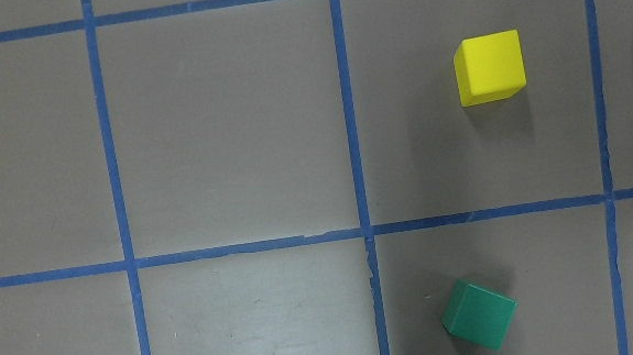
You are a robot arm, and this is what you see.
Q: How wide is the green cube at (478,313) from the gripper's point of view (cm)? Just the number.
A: 6.0
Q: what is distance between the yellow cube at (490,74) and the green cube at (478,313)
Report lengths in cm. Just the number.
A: 21.2
